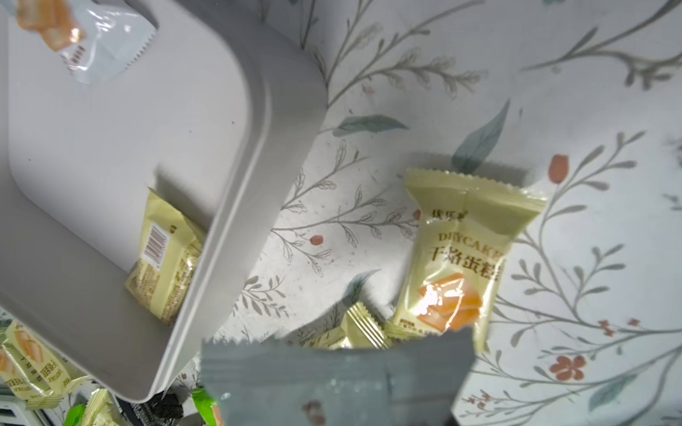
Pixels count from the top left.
Input: 100mm: is the storage box at (131, 138) farther than that from the camera? (yes/no)
Output: yes
Input: 100mm: is the point at (68, 347) farther than that from the camera? (yes/no)
Output: yes
Input: 69mm: is the point at (470, 292) farther than that from the camera? (yes/no)
Output: yes
Input: 100mm: is the point at (164, 419) farther than that from the camera? (yes/no)
Output: yes
